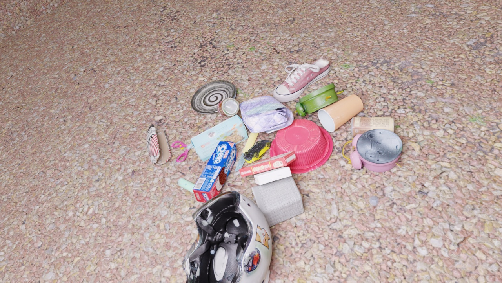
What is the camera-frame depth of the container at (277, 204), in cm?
94.9
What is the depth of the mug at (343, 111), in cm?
110.1
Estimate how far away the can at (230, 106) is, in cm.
120.1
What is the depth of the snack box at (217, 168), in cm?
107.0
